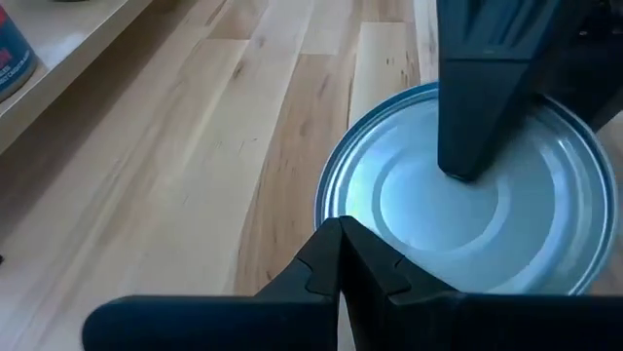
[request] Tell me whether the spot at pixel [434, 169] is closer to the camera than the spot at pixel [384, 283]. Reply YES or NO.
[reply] NO
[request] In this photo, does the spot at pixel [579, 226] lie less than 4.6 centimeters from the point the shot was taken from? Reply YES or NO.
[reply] NO
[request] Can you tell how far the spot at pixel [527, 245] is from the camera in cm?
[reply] around 11.5 centimeters
